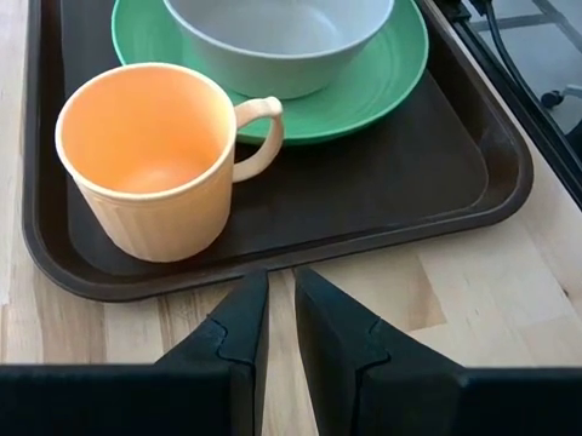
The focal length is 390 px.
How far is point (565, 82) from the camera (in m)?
1.682
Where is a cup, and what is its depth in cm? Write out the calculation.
Position in the image: (148, 121)
Edge pixels: (102, 224), (207, 78)
Size in the image = sqrt((207 - 102)^2 + (224 - 78)^2) = 180 px
Actual size: about 9.7 cm
Depth = focal length * actual size / size in the image = 390 * 9.7 / 180 = 21.0 cm
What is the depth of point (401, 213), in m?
0.276
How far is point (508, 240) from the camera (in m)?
0.272
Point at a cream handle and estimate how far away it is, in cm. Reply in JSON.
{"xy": [262, 108], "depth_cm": 21.6}
